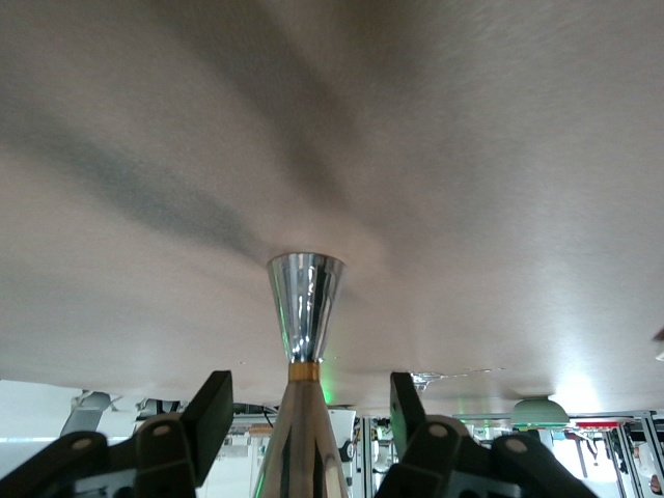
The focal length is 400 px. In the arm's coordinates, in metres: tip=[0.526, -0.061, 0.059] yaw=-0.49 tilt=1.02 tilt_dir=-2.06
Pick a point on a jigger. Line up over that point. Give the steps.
Jigger: pixel (302, 341)
Spot straight below the gripper: (310, 405)
Offset right in the image ≈ -0.005 m
Offset up in the image ≈ -0.010 m (measured parallel to the ground, though from here the point appears above the landing spot)
Image right, in the arm's axes = (cos(yaw), sin(yaw)) = (cos(-0.49), sin(-0.49)) = (0.882, -0.471)
Image up, in the arm's axes = (-sin(yaw), cos(yaw)) = (0.471, 0.882)
Move = offset right × image right + offset up × image up = -0.005 × (0.882, -0.471) + (-0.010) × (0.471, 0.882) = (-0.009, -0.006) m
New position = tip + move = (0.526, -0.061) + (-0.009, -0.006) = (0.517, -0.067) m
Distance to move = √((-0.009)² + (-0.006)²) = 0.011 m
Lined up to begin with (within 0.02 m)? 0.011 < 0.02, so yes
